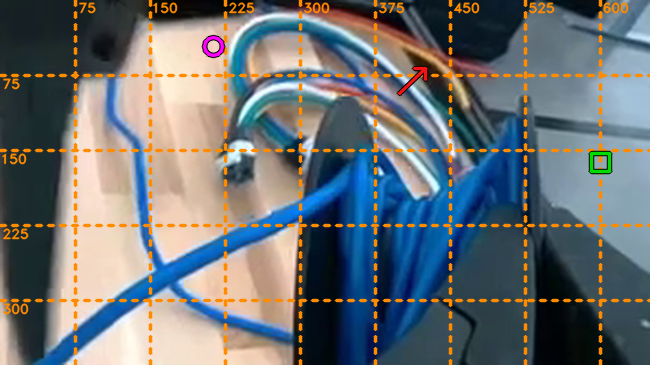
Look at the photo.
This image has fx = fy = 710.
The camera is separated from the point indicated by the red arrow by 60 centimeters.
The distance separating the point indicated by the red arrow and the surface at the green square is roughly 183 centimeters.
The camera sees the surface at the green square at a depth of 223 centimeters.
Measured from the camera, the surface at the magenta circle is 53 centimeters away.
